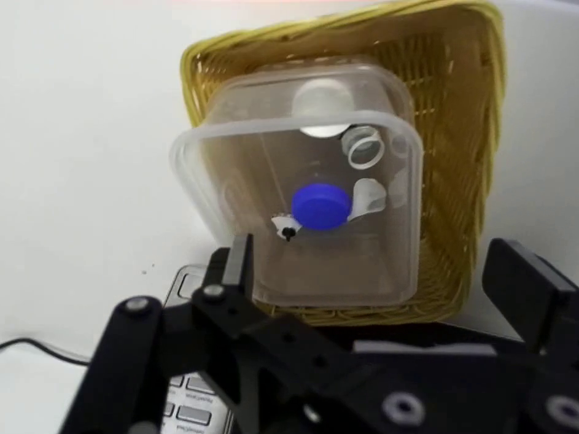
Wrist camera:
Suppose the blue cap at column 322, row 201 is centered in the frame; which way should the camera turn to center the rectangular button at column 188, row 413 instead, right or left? left
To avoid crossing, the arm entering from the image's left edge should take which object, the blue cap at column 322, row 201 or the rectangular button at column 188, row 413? the rectangular button
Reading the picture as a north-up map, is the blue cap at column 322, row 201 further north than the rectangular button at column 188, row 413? yes
